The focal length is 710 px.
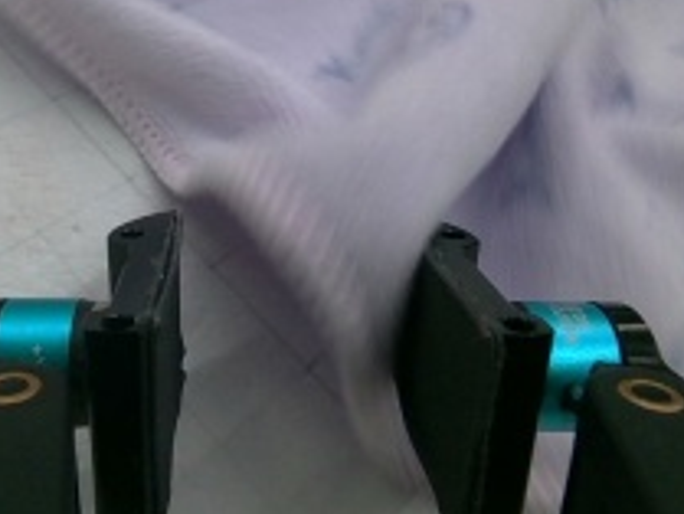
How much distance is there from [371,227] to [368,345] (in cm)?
1.6

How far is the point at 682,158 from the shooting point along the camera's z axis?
156mm

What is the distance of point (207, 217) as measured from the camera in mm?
109

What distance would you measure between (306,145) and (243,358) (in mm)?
36

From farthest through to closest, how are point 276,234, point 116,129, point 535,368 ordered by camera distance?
point 116,129 > point 276,234 > point 535,368

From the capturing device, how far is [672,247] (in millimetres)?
141

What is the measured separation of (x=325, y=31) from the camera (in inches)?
5.63

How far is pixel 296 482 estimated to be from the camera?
0.107m

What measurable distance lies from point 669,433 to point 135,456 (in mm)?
50

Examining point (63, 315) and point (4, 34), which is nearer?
point (63, 315)

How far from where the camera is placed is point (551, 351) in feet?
0.246

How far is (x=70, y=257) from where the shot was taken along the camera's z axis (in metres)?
0.114

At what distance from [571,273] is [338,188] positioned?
0.052 metres

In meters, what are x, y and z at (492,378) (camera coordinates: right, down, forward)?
(0.015, 0.012, 0.075)

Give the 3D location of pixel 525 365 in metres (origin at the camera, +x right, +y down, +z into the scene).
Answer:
(0.018, 0.011, 0.075)

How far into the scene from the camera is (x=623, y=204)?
14.0cm

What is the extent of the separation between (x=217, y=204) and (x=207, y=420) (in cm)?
3.3

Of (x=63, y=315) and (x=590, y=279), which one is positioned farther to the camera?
(x=590, y=279)

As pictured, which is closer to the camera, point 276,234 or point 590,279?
point 276,234

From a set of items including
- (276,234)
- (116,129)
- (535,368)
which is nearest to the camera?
(535,368)

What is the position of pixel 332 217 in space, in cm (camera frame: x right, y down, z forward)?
(-0.2, -0.5, 9.9)

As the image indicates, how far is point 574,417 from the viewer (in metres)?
0.083

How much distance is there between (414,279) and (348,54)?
59mm
